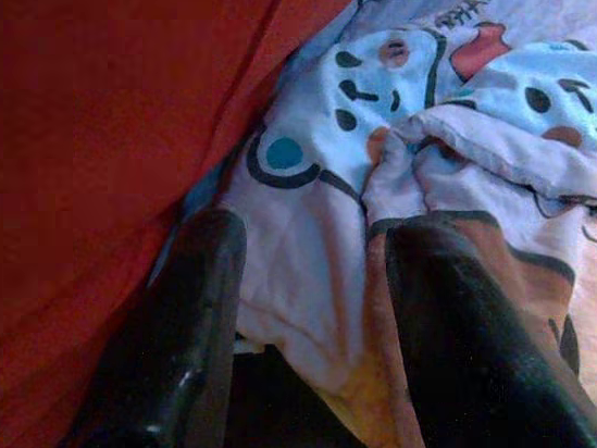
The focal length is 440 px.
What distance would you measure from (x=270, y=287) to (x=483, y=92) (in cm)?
22.4

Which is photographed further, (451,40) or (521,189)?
(451,40)

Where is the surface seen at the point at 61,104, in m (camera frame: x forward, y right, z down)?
(0.106, -0.059, -0.030)

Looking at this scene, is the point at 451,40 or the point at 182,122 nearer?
the point at 182,122

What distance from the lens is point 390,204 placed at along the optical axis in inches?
11.92

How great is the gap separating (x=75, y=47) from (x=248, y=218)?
22.5cm

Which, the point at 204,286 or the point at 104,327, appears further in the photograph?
the point at 104,327

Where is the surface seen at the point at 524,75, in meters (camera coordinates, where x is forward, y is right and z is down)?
(0.352, 0.181, -0.119)

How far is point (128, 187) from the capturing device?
0.170 metres

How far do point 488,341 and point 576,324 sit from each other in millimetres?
241

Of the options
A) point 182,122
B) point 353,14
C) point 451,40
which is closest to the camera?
point 182,122

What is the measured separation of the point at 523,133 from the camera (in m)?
0.328

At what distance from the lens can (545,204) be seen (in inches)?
12.27

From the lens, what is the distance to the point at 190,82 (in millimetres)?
153

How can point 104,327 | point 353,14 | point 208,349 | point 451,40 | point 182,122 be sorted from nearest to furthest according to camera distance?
point 208,349 → point 182,122 → point 104,327 → point 451,40 → point 353,14

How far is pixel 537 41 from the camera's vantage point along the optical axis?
1.302 ft

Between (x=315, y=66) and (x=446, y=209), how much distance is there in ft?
0.510

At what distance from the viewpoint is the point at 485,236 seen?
0.898ft

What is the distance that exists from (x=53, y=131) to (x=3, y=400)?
0.599 feet

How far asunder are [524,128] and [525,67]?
7.0 centimetres

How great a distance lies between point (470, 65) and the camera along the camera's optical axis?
0.378 m

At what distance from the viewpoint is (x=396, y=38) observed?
0.368 metres

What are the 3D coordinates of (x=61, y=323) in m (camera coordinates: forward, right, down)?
(0.234, -0.128, 0.054)
